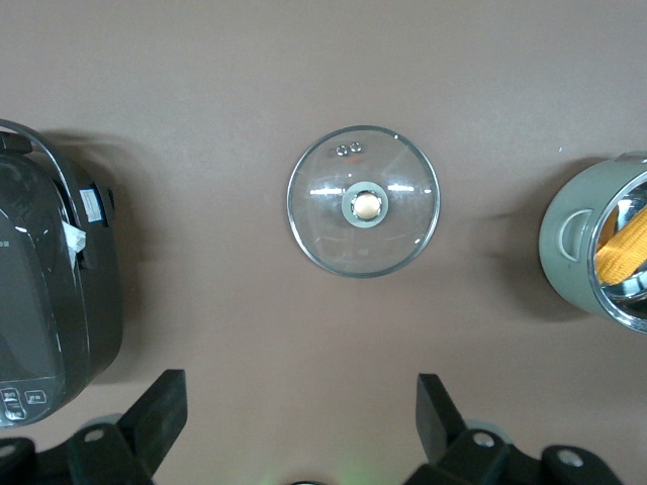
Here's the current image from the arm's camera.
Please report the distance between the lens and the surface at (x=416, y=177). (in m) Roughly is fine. 0.62 m
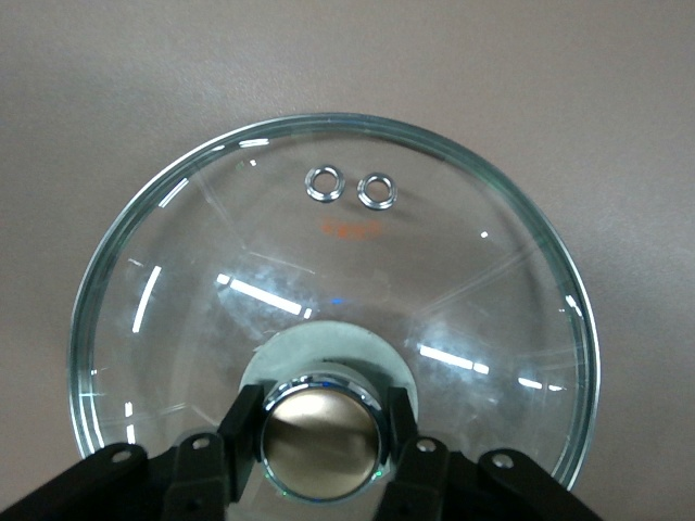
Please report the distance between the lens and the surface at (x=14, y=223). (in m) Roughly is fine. 0.22 m
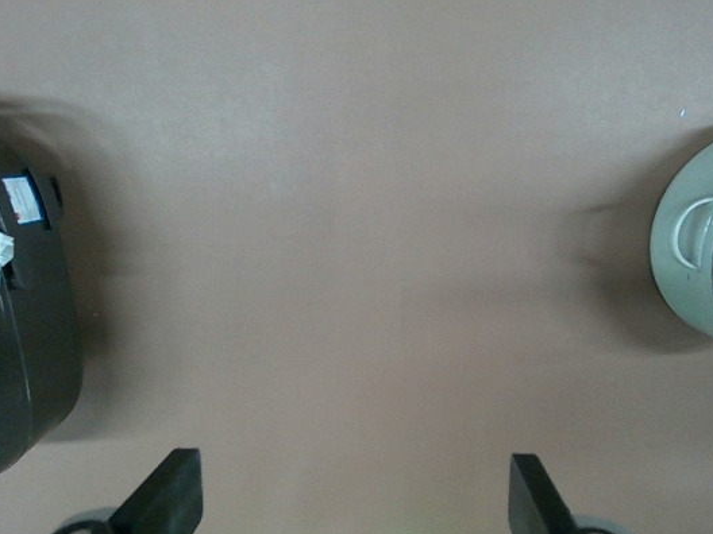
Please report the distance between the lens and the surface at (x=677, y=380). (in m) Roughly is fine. 0.64 m
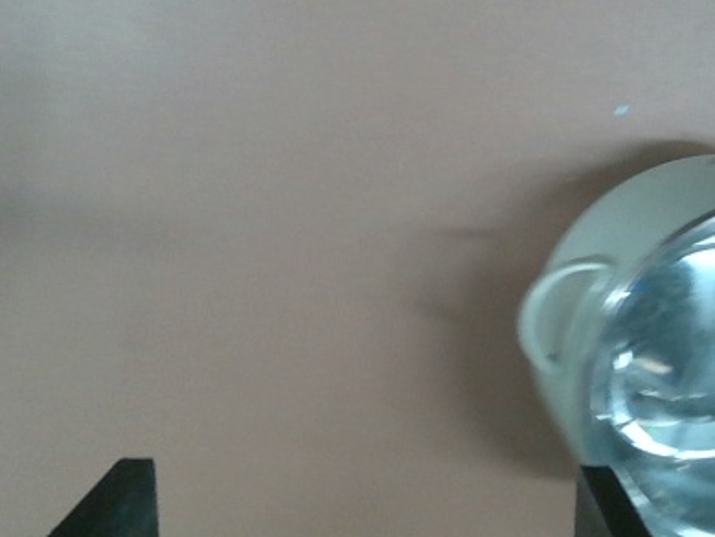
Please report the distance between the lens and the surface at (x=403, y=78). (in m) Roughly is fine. 0.48 m
